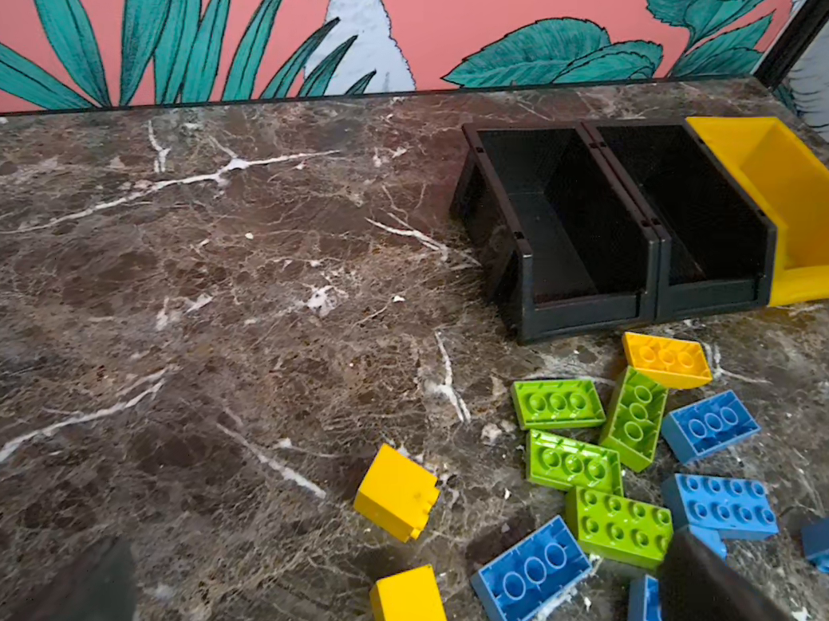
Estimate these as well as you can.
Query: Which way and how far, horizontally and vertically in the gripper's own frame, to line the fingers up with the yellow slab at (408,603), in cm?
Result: The in-plane displacement from the gripper axis to the yellow slab at (408,603) amounts to 1.2 cm to the right and 19.4 cm down.
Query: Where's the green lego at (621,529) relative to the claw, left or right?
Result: Confirmed: right.
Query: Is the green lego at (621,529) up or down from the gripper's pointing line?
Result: To aim directly at the green lego at (621,529), the end effector must shift, in its own frame, down.
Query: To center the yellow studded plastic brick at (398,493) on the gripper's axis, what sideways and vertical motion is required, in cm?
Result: The gripper should go 0.7 cm to the right and 17.3 cm down.
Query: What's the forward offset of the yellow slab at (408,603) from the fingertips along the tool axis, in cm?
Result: Something like 11.6 cm.
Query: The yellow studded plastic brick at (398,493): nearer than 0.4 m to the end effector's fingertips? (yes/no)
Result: yes
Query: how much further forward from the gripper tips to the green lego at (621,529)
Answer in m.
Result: Looks like 0.167 m.
